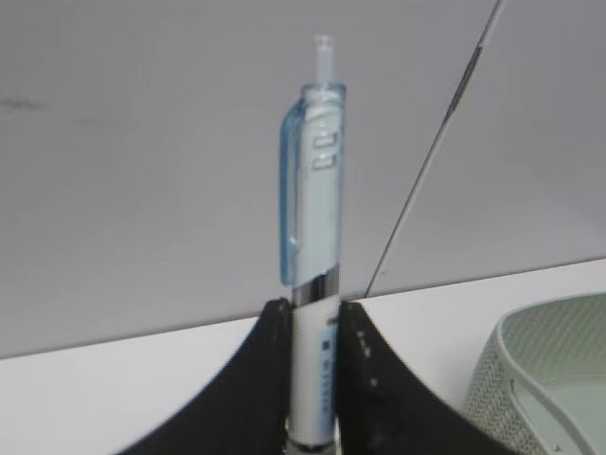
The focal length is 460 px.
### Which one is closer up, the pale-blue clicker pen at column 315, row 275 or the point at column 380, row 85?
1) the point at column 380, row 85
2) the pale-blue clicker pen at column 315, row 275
2

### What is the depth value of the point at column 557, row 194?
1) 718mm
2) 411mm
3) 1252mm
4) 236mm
2

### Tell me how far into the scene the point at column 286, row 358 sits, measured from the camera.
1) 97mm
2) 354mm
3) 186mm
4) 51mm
1

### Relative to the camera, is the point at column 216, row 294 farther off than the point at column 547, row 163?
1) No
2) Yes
1

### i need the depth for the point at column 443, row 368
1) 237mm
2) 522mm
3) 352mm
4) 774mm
3

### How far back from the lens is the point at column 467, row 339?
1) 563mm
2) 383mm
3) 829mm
2

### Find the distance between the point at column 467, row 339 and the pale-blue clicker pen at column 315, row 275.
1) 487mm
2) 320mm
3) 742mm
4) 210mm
2

